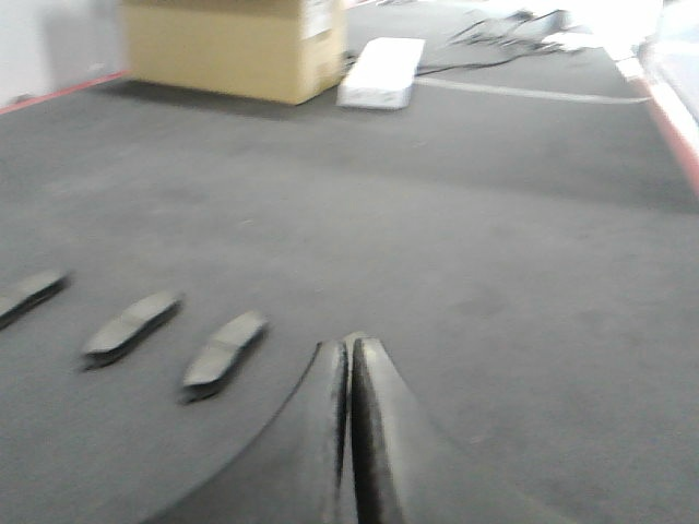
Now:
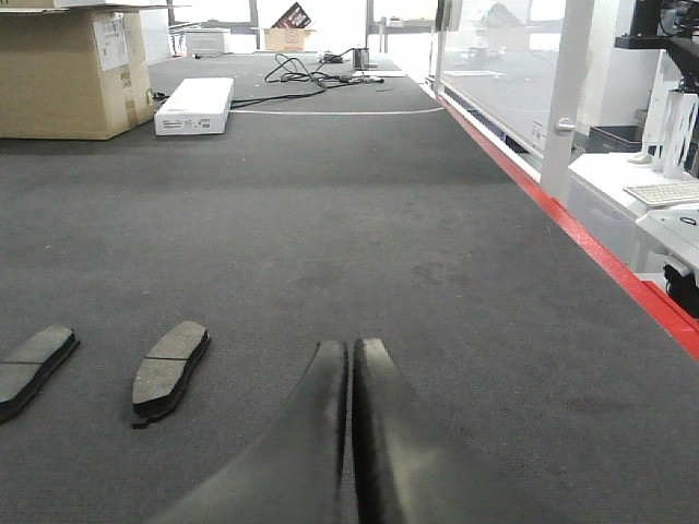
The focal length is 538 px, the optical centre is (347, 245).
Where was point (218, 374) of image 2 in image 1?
hidden
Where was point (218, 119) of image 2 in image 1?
[403, 93]
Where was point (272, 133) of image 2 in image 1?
[451, 113]
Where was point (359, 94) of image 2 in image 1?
[549, 69]
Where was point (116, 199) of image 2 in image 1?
[302, 177]
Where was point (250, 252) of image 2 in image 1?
[417, 261]
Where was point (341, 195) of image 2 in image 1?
[514, 205]
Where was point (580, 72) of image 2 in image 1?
out of view
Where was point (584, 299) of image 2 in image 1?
out of view
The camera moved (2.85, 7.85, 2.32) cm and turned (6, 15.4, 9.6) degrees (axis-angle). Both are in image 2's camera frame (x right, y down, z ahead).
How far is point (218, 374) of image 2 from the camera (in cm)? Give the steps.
In image 1: hidden, so can't triangulate
Depth by eye ≈ 41.1 cm
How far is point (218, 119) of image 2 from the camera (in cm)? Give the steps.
In image 1: (403, 93)
Lens distortion: small
Corrected for the turn = (403, 93) rotated by (-6, -15.4, -9.6) degrees = (237, 156)
Shift in y = 156 - 119 = 37 px
Pixels from centre = 156 - 245 = -89 px
Depth = (focal length * move down - pixels from centre * move ahead) / shift = (538 * 7.85 - (-89) * 2.32) / 37 = (4223.3 - (-206.48)) / 37 = 4429.78 / 37 = 119.7 cm
